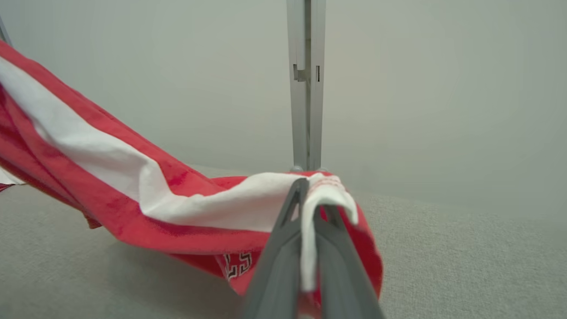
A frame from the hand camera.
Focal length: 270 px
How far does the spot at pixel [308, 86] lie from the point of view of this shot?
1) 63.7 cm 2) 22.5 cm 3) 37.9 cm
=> 1)
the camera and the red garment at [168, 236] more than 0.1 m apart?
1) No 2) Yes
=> 2)
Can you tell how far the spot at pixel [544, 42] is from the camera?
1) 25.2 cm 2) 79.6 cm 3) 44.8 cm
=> 3)
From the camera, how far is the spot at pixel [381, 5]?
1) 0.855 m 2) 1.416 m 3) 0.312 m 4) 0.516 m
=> 4)
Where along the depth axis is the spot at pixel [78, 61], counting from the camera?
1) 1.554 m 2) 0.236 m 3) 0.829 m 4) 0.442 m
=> 3)
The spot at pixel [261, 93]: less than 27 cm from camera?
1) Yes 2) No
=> 2)
